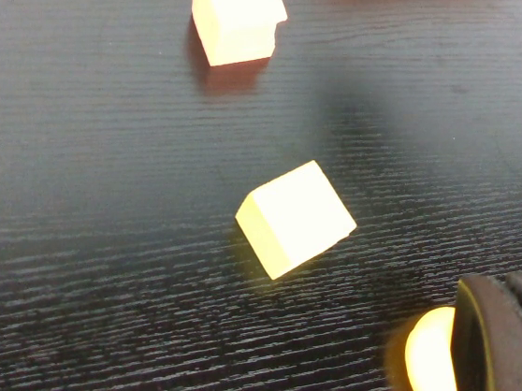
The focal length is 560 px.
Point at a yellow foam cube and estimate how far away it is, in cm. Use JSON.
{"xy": [293, 218], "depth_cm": 24.6}
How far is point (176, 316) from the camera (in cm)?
25.3
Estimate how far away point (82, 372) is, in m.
0.235
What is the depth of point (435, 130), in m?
0.334
